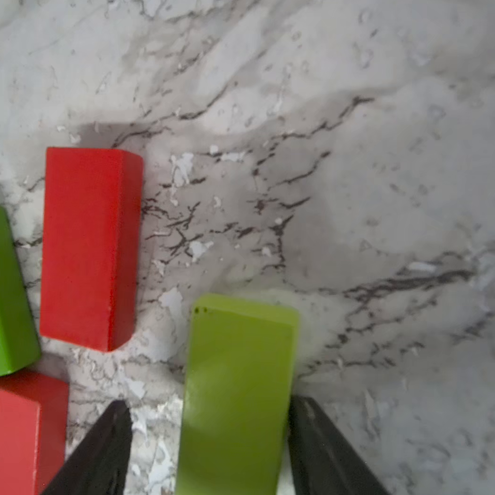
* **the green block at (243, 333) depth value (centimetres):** 8.3
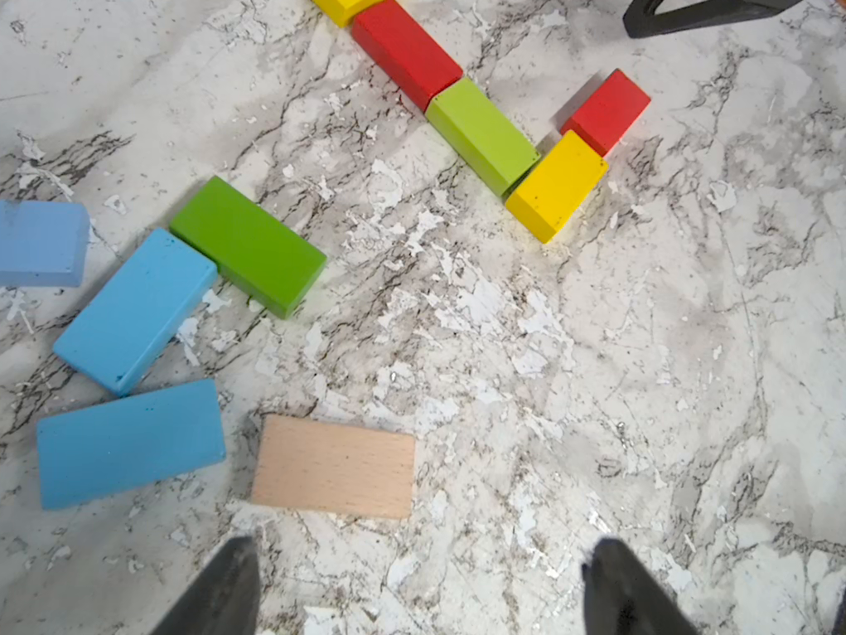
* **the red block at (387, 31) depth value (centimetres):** 30.7
